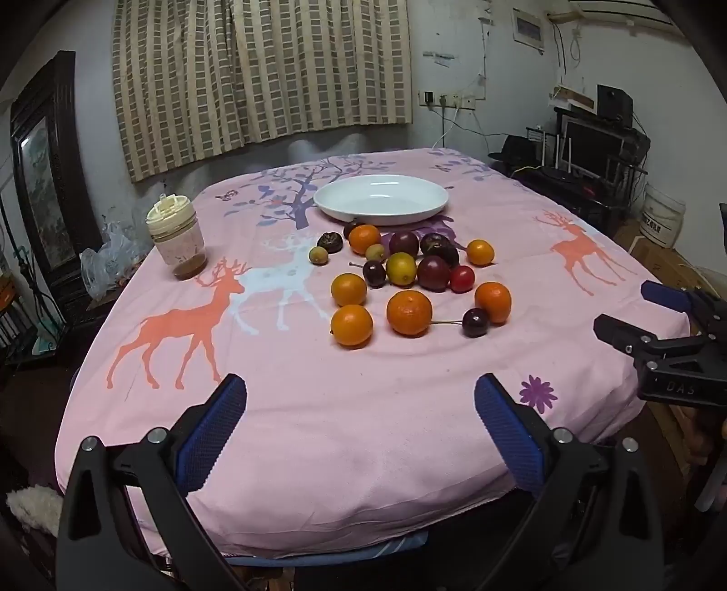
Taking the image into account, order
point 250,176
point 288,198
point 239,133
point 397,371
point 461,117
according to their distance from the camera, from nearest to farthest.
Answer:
point 397,371 < point 288,198 < point 250,176 < point 239,133 < point 461,117

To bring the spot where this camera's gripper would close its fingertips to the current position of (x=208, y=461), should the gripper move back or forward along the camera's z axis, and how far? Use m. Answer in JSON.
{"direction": "back", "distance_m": 0.060}

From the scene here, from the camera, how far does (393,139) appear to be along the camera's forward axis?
49.47 inches

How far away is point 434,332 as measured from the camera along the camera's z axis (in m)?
0.268

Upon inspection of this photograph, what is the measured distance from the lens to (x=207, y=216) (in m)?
0.574

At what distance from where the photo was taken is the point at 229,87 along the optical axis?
0.800 m

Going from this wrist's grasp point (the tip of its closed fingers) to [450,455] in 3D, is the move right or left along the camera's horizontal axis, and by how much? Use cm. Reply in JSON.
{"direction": "right", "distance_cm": 6.2}

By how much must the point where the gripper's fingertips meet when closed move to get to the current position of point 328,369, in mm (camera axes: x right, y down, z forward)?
(-28, 28, 111)

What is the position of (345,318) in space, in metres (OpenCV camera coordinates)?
(-0.013, 0.017, 0.252)

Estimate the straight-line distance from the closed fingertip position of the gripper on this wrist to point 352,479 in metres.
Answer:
0.089

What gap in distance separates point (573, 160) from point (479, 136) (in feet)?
1.934

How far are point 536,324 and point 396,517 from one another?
0.228 meters

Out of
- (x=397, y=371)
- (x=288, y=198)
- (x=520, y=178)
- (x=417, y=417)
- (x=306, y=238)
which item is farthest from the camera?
(x=520, y=178)

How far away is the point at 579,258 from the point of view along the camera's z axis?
34.2cm

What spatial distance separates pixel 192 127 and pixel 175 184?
0.368 meters

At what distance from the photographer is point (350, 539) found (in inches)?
5.91

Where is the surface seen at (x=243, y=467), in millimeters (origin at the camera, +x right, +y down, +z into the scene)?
(-84, 122, 164)

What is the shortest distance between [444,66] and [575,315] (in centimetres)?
146.4

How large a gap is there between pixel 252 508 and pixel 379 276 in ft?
0.867

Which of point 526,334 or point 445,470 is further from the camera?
point 526,334

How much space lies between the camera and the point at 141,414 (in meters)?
0.197

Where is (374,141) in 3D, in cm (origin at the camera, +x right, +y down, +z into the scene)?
(7.5, -79.2, 124.7)

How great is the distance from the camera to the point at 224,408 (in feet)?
0.287

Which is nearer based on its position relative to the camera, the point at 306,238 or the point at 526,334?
the point at 526,334

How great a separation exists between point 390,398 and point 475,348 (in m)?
0.096

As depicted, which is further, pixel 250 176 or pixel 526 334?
pixel 250 176

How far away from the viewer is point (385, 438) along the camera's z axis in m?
0.179
